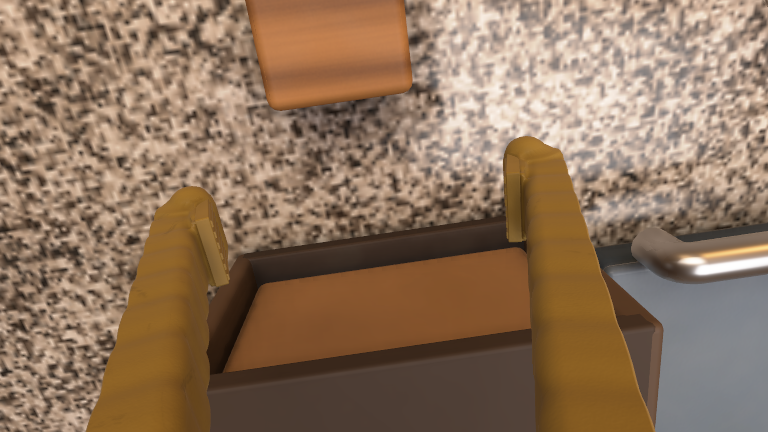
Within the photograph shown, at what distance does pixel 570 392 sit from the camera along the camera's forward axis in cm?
8.2

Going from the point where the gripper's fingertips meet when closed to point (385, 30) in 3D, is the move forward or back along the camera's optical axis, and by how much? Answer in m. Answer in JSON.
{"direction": "forward", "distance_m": 0.060}

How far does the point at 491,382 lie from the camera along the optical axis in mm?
243

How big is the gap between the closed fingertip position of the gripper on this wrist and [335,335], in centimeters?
11.3

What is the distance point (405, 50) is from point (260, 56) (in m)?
0.094

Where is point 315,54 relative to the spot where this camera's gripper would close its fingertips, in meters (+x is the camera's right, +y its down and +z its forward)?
(-0.033, -0.095, 0.063)

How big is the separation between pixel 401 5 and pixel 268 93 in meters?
0.103

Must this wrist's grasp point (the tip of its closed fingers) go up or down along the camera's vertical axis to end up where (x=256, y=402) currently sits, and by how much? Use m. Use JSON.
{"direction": "down", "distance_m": 0.106}

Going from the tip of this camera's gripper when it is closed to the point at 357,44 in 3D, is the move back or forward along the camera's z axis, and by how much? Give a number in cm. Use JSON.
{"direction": "forward", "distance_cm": 6.2}

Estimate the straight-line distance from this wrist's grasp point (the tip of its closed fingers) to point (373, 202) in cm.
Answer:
16.2

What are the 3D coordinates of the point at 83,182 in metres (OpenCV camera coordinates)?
(-0.247, -0.028, 0.377)

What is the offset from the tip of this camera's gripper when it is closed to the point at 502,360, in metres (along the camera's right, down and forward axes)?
(0.072, 0.084, 0.005)

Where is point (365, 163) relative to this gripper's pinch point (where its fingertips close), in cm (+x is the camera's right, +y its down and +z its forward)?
(-0.4, -3.5, 15.0)

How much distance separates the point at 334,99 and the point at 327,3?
5.9 centimetres

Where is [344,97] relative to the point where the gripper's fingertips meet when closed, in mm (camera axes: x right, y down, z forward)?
(-16, -71, 74)

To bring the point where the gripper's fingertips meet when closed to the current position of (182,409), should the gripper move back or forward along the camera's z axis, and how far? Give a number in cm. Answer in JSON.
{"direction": "back", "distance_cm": 13.7}

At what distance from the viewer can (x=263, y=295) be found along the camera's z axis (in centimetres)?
36.8

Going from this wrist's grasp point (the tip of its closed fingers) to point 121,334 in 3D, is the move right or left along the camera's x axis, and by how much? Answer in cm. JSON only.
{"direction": "left", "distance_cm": 5.8}

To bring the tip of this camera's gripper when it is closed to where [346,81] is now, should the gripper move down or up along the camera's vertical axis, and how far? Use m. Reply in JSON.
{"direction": "up", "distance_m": 0.080}

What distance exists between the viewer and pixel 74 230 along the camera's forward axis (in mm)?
391
